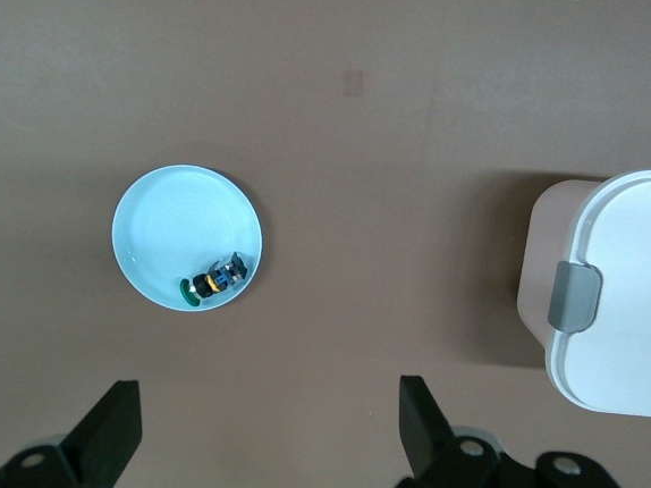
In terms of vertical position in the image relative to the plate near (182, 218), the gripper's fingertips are further down.
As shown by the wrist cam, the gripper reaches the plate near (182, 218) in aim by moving up.
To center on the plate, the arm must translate left.
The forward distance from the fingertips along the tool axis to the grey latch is 22.3 centimetres.
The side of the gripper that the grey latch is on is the right.
